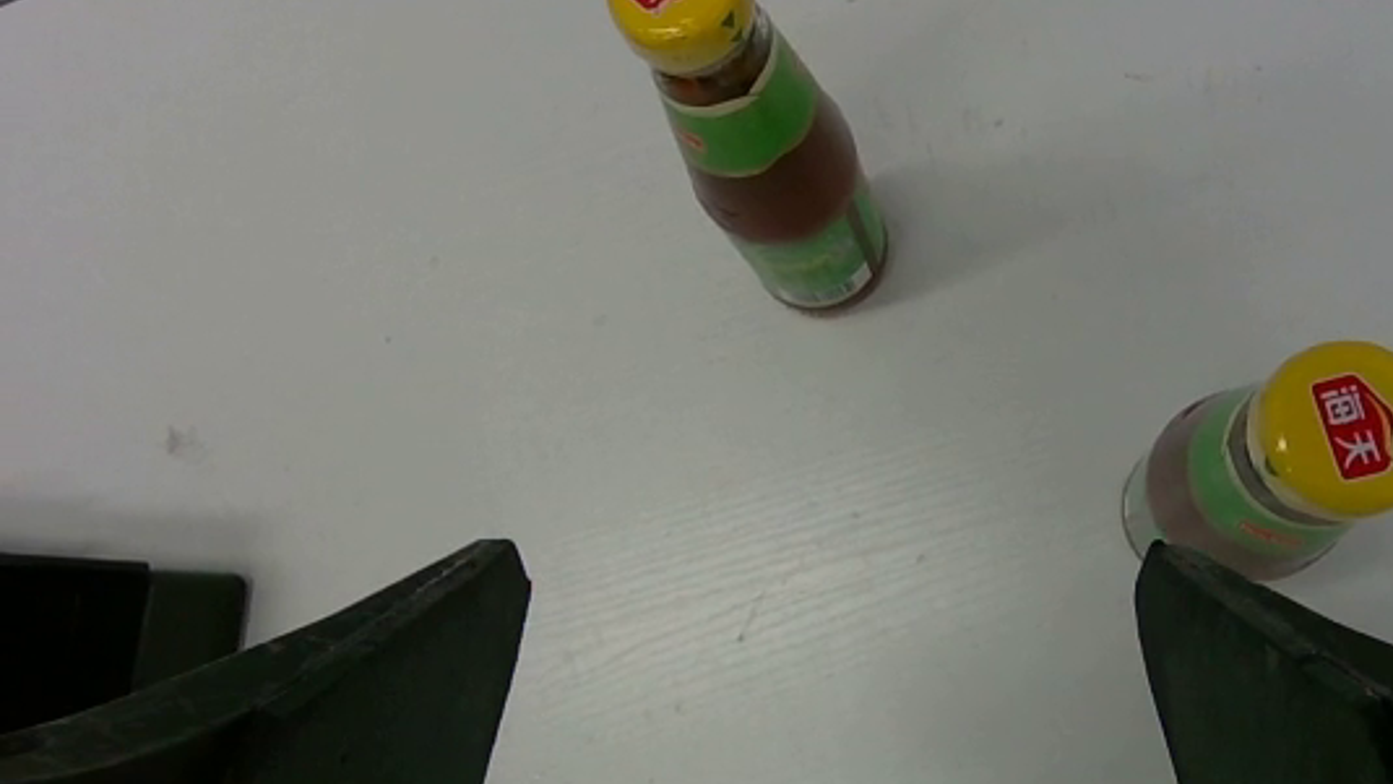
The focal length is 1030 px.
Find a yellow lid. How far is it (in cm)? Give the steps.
Position in the image: (1350, 418)
Edges: (1323, 344), (1379, 512)
Apparent size = √((1379 − 1323)² + (512 − 344)²) = 177 px
Actual size ≈ 3.2 cm
Depth = focal length × actual size ÷ apparent size = 1030 × 3.2 ÷ 177 = 18.6 cm
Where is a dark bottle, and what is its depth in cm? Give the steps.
Position in the image: (766, 144)
Edges: (682, 149), (813, 84)
Apparent size = √((813 − 682)² + (149 − 84)²) = 146 px
Actual size ≈ 4.0 cm
Depth = focal length × actual size ÷ apparent size = 1030 × 4.0 ÷ 146 = 28.2 cm
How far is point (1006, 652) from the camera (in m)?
0.369
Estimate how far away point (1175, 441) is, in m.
0.270
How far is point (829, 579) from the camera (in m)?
0.386
